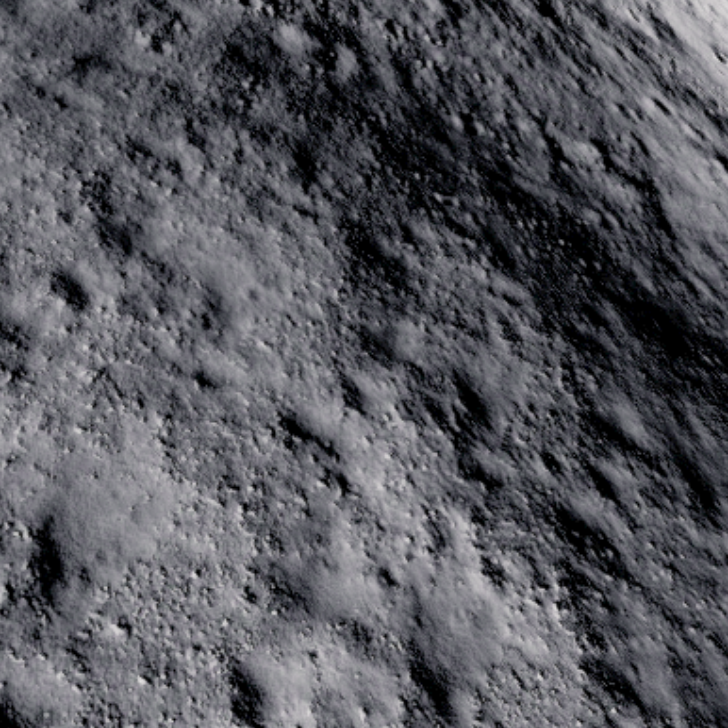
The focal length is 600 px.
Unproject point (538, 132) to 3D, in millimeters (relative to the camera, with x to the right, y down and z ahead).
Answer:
(4854, -6321, 16304)

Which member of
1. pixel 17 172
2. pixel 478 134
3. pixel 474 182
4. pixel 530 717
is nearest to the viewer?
pixel 530 717

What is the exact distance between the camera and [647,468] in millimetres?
9392

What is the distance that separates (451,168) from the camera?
45.0 ft

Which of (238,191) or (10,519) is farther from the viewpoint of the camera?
(238,191)

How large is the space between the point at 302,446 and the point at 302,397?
80 centimetres

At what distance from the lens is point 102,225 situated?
31.5 ft

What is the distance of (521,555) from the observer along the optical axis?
7764 millimetres

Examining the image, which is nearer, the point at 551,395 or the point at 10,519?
the point at 10,519

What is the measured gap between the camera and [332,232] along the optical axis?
11.0 metres

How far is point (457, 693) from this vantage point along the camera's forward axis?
6524 millimetres

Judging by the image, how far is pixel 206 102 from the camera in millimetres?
12204

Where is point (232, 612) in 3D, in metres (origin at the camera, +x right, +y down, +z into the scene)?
(-1.37, 2.69, 6.67)

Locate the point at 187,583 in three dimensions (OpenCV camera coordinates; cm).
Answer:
(-186, 239, 675)

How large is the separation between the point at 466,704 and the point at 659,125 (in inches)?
803

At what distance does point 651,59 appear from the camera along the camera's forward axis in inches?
914

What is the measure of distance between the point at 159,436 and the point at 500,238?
8031 millimetres

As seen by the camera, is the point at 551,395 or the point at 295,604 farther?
the point at 551,395

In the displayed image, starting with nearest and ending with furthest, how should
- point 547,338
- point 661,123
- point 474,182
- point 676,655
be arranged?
point 676,655, point 547,338, point 474,182, point 661,123

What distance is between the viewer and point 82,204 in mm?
9729

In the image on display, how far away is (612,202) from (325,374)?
10.5 meters

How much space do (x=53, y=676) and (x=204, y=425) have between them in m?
3.06

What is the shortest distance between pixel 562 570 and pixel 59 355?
7.04 m
